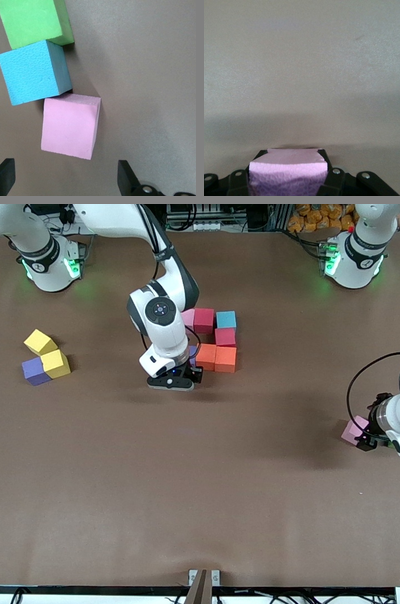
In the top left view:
Work out how far the light blue cube at 32,71 is from the camera's viewpoint. (in inches) Just the number.
7.4
What is the projected distance from the fingertips to the green cube at 32,17 along the approach direction? (in inches) Just the number.
1.1
To center the green cube at 32,17 on the gripper's axis, what sideways and vertical motion is required? (in inches)
1.4 left; 5.8 up
What planar nudge makes the fingers point straight at the light blue cube at 32,71? (in inches)
1.5 left; 3.7 up
